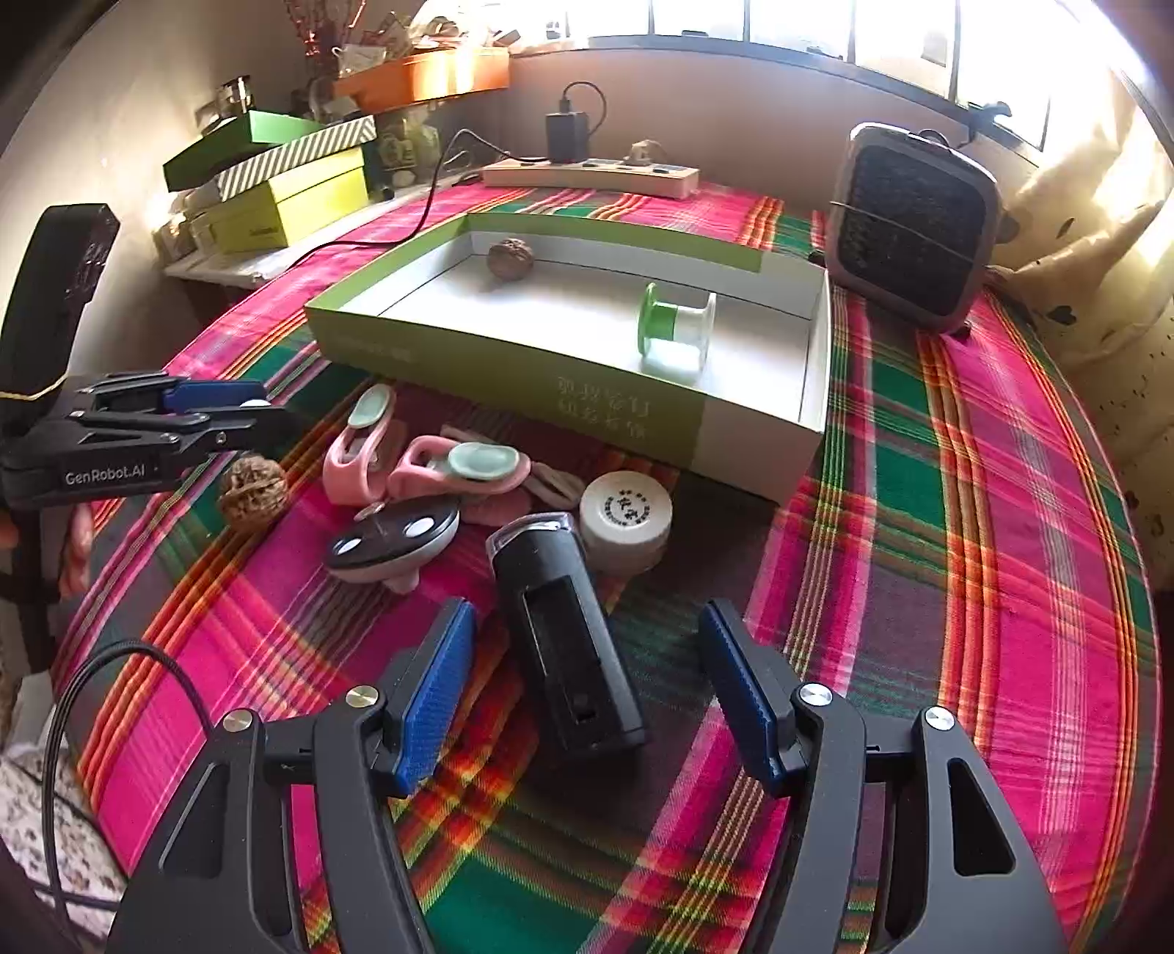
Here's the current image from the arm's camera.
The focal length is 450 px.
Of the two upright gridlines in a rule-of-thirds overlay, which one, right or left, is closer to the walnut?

Left

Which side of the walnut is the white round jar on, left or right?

Right

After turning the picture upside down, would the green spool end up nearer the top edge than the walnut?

No

